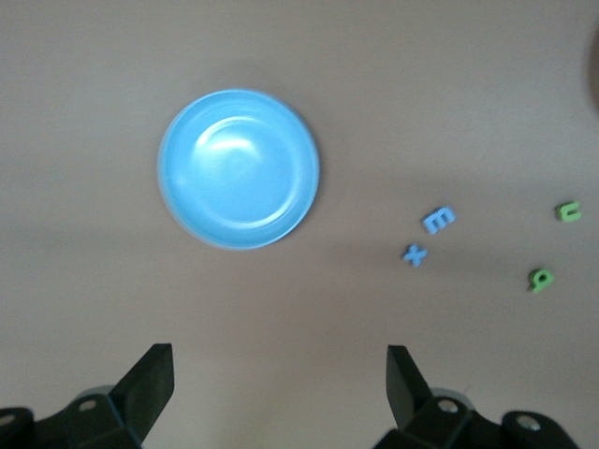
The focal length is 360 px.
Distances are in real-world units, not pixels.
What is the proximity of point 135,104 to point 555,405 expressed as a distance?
0.743 metres

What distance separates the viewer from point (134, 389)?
11.6cm

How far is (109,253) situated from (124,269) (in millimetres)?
30

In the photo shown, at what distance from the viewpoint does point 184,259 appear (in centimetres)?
50.8

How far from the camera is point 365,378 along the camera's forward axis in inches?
21.39

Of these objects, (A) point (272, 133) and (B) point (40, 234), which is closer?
(A) point (272, 133)

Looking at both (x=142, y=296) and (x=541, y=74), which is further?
(x=142, y=296)

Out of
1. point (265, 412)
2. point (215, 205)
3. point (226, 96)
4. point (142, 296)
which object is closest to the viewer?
point (226, 96)

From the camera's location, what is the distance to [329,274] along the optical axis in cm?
50.9

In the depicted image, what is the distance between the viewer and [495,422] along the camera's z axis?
1.759 feet

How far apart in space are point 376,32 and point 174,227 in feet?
1.188

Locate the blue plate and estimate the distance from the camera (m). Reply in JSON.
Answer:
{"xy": [239, 168], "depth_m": 0.471}

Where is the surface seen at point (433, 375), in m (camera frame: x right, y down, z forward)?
(0.197, 0.220, 0.540)

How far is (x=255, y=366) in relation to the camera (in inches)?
21.35

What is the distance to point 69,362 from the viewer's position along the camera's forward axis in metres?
0.548

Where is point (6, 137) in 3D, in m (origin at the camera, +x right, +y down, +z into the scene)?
(-0.392, -0.120, 0.476)

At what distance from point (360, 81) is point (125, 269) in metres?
0.409

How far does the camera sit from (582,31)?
0.434m
